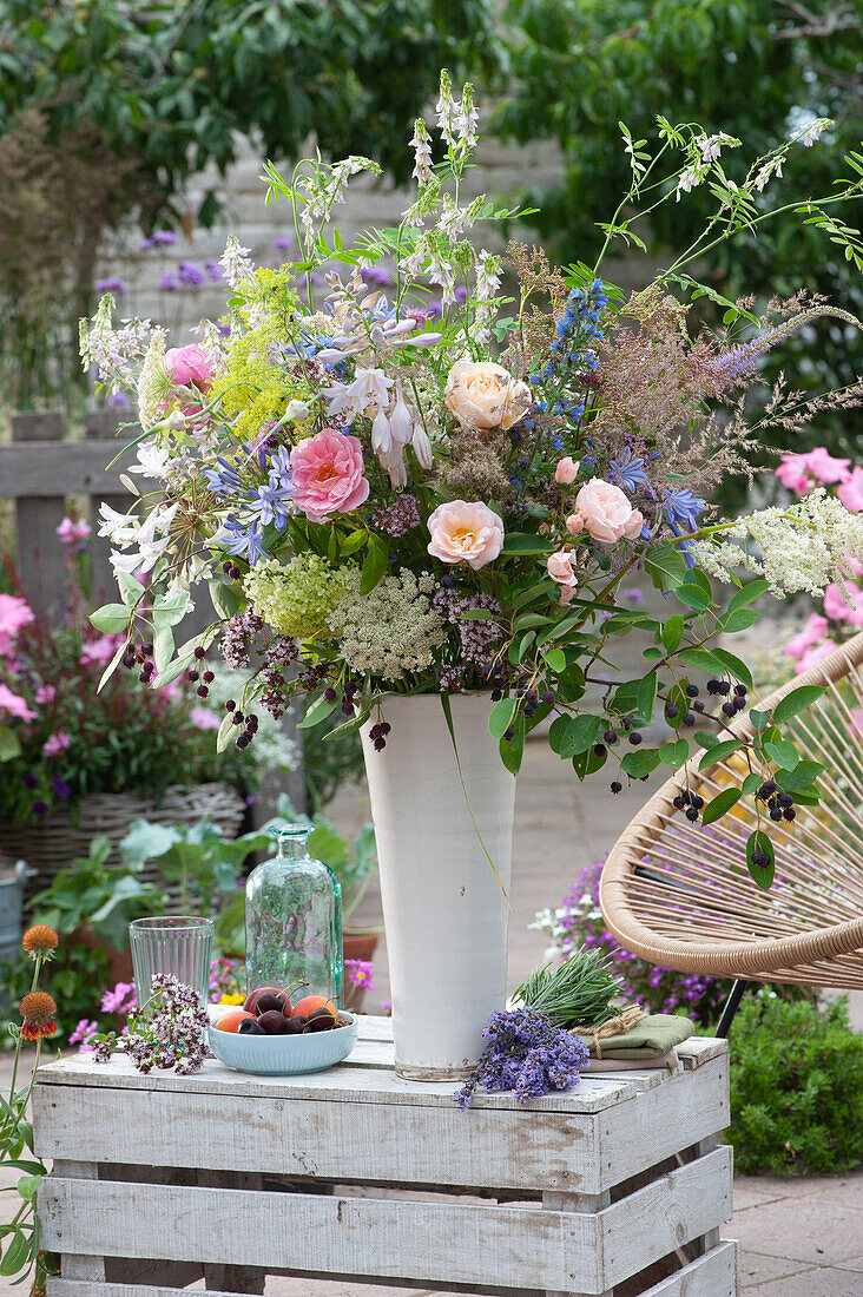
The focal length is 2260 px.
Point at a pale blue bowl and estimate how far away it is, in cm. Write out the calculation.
Location: (285, 1049)
Edges: (216, 1054), (355, 1045)
Apparent span = √((355 − 216)² + (1054 − 1045)²) = 139 px
Physical span ≈ 13.2 cm
Distance from the camera = focal length × physical span ÷ apparent span = 2260 × 13.2 ÷ 139 = 214.6 cm
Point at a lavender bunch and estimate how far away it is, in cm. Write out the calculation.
Location: (525, 1058)
Edges: (453, 1097), (582, 1042)
Apparent span = √((582 − 453)² + (1097 − 1042)²) = 140 px
Physical span ≈ 12.7 cm
Distance from the camera = focal length × physical span ÷ apparent span = 2260 × 12.7 ÷ 140 = 205.0 cm
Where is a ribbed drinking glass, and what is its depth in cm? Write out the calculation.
Location: (171, 950)
Edges: (131, 947), (209, 955)
Apparent span = √((209 − 131)² + (955 − 947)²) = 78 px
Physical span ≈ 8.4 cm
Distance from the camera = focal length × physical span ÷ apparent span = 2260 × 8.4 ÷ 78 = 243.4 cm
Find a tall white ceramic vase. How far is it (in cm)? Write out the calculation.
Location: (442, 879)
Edges: (435, 695), (446, 1078)
Apparent span = √((446 − 435)² + (1078 − 695)²) = 383 px
Physical span ≈ 35.5 cm
Distance from the camera = focal length × physical span ÷ apparent span = 2260 × 35.5 ÷ 383 = 209.5 cm
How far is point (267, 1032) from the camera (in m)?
2.152
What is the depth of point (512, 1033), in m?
2.067
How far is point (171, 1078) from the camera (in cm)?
215.5
